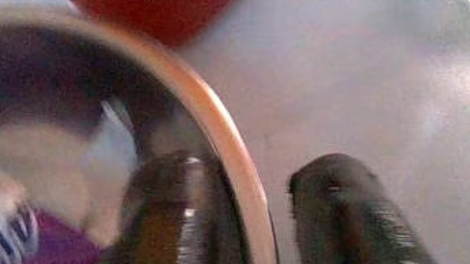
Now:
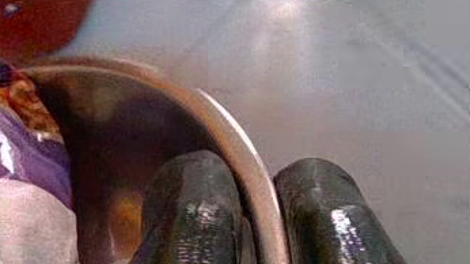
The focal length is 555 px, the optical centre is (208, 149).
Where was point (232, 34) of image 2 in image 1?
[393, 92]
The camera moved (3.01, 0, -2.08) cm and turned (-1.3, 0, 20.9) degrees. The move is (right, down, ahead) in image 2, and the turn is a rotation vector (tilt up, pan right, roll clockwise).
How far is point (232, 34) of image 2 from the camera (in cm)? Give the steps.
In image 1: (393, 92)
Lens distortion: small
With the camera's turn undone = (393, 92) rotated by (1.3, 0, -20.9) degrees = (359, 17)
Disparity in x = 359 − 232 = 127 px
Pixels from centre = 359 − 208 = 151 px
Depth = (focal length × move right − pixels from centre × move ahead) ÷ disparity = (555 × 3.01 − 151 × (-2.08)) ÷ 127 = (1670.55 − (-314.08)) ÷ 127 = 1984.63 ÷ 127 = 15.6 cm
